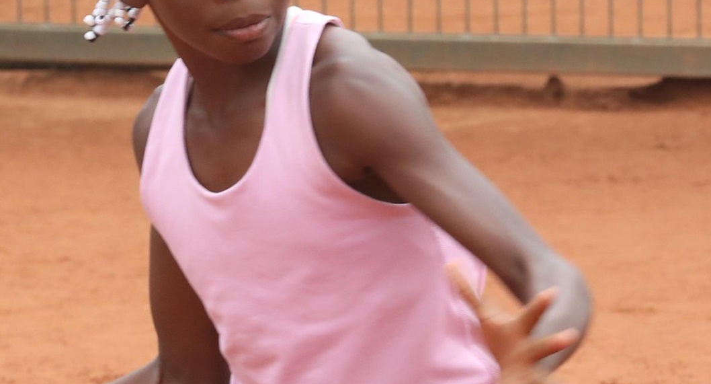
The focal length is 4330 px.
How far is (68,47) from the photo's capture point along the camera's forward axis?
21.9m

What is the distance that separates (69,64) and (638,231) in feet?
23.1

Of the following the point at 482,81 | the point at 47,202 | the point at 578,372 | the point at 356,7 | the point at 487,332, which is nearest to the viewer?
the point at 487,332

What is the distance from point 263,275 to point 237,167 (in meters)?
0.14

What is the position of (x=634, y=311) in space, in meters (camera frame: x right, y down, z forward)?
(0.96, 0.41, 14.93)

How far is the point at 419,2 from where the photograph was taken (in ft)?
89.9

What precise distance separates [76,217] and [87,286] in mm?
2191

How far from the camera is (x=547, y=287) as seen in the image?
471 centimetres

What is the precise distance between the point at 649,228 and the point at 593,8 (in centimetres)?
971

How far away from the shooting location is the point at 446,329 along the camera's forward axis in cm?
564

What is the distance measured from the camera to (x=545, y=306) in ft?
14.6

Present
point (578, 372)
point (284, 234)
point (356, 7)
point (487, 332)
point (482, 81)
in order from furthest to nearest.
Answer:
point (356, 7), point (482, 81), point (578, 372), point (284, 234), point (487, 332)

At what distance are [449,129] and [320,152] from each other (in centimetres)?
1585

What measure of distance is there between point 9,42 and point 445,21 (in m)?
5.02

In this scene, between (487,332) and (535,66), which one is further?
(535,66)

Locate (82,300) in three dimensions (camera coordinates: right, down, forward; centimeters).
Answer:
(-98, 39, 1557)

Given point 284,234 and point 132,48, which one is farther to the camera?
point 132,48

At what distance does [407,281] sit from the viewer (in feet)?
18.2

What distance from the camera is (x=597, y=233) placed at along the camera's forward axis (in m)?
17.1

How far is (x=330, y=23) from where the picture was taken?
553cm

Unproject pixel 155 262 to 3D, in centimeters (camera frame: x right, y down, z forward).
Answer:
(-29, 10, 618)

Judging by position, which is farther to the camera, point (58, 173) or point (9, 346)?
point (58, 173)

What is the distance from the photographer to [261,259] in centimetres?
555
